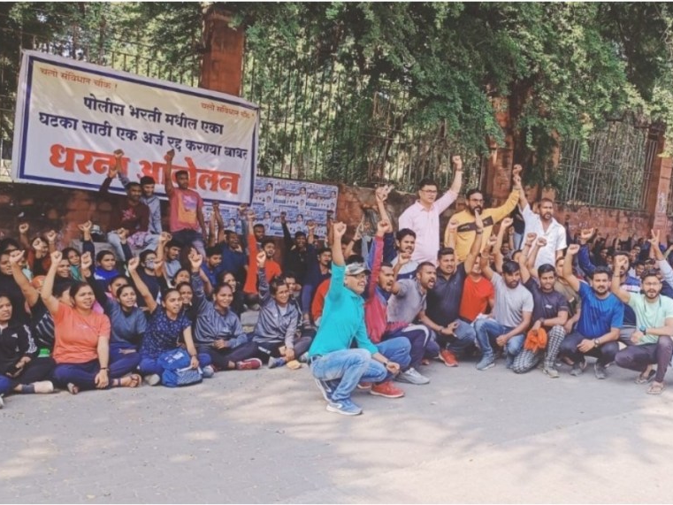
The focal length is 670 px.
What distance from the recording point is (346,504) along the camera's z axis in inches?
125

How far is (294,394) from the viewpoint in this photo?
4.94 m

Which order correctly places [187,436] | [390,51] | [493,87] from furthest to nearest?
[493,87] → [390,51] → [187,436]

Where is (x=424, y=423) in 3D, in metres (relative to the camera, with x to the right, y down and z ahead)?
(0.59, 1.13, 4.44)

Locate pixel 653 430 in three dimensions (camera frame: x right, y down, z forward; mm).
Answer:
(2151, 1204, 4549)

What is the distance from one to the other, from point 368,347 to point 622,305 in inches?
96.8

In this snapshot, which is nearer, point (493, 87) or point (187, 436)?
point (187, 436)

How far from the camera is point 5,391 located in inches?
172

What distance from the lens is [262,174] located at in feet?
28.7

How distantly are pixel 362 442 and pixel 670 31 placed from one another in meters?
7.46

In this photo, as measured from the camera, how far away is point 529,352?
593 centimetres

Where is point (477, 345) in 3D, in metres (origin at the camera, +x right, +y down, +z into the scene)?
(1.30, 0.85, 6.15)

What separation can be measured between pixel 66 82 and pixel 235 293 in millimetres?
2677

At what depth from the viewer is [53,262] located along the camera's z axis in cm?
465

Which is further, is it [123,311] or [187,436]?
[123,311]

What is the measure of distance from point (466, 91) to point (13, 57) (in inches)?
186

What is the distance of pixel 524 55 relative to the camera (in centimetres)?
777

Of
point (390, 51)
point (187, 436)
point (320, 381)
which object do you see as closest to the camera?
point (187, 436)

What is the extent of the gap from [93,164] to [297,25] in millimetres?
2590

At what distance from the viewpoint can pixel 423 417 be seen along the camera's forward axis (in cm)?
455

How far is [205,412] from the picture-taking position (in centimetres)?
443

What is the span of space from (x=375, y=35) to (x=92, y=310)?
3646 millimetres
